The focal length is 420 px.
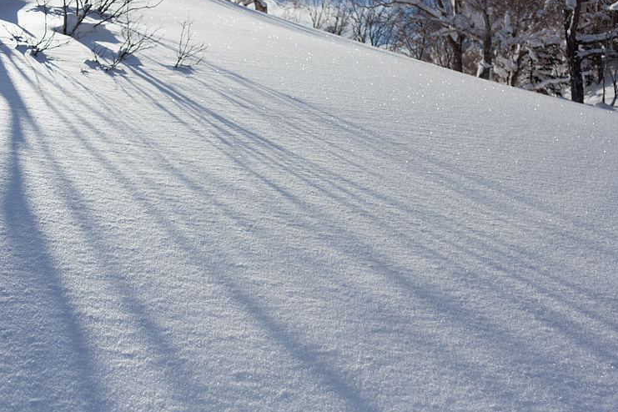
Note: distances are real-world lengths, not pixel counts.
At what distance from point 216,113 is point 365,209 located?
1455 mm

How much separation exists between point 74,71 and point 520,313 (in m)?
3.47

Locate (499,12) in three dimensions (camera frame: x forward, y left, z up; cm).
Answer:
(1230, -583, 594)

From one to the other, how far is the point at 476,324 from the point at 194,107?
2.33 meters

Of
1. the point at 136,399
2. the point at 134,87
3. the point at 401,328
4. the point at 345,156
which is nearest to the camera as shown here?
the point at 136,399

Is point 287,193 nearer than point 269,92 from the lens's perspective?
Yes

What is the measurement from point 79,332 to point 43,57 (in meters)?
3.15

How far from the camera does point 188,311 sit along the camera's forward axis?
133cm

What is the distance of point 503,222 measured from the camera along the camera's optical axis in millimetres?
1910

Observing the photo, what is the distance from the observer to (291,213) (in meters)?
1.86

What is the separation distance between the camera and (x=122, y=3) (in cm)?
589

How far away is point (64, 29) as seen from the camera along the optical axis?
4.33 metres

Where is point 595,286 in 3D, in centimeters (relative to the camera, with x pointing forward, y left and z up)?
(154, -110, -31)

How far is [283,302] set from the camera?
1395 millimetres

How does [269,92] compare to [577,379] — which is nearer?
[577,379]

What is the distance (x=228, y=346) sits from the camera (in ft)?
4.05

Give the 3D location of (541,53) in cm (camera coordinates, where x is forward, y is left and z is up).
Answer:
(1256, -732, 478)

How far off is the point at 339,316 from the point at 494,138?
83.8 inches

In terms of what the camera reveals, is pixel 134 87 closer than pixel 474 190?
No

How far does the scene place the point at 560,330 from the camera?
1.35 metres

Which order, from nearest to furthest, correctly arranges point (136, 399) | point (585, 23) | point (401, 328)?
1. point (136, 399)
2. point (401, 328)
3. point (585, 23)

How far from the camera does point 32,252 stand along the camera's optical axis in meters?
1.45

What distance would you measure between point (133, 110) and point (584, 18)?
1214 centimetres
